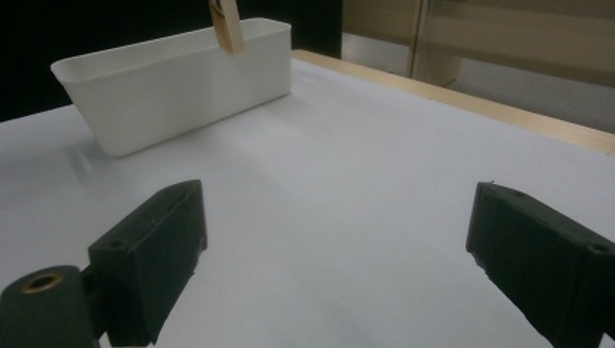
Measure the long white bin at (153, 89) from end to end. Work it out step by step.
Actual size ≈ 25.8 cm
Edges: (78, 110), (289, 65)
Size in the image = sqrt((289 - 78)^2 + (110 - 65)^2) = 216 px
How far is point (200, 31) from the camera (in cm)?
44.9
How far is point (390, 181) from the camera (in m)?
0.303
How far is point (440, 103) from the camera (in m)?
0.429
